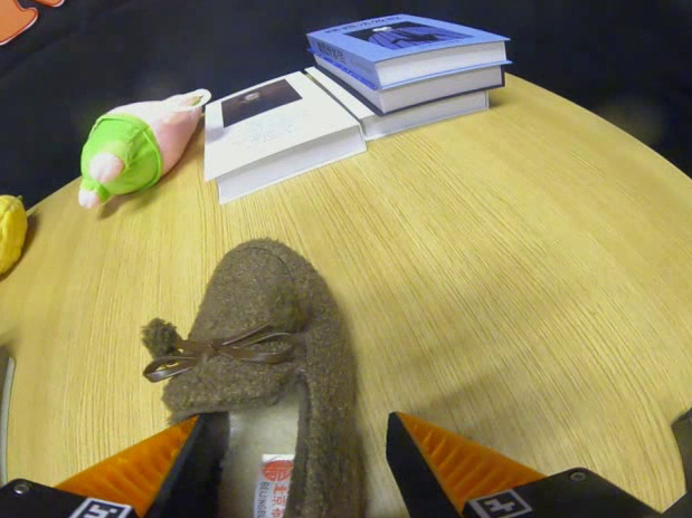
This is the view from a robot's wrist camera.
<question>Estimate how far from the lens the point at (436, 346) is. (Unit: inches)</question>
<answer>That's 7.7 in.</answer>
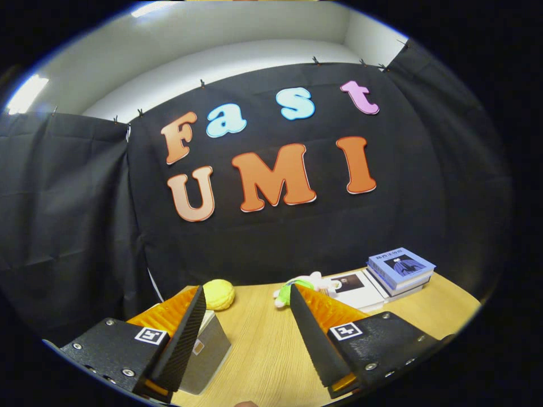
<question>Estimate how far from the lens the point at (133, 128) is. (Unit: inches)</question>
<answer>That's 38.5 in.</answer>
